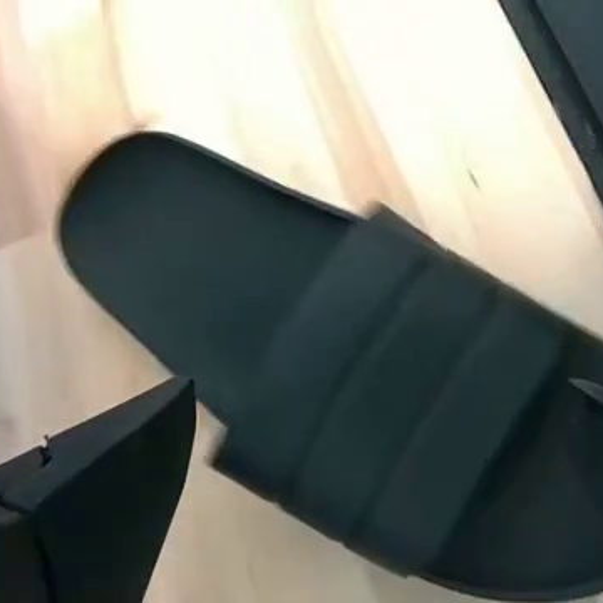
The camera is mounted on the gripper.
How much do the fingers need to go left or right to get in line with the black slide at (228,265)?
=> Left: 6 cm
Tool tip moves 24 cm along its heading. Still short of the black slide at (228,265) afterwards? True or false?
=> False
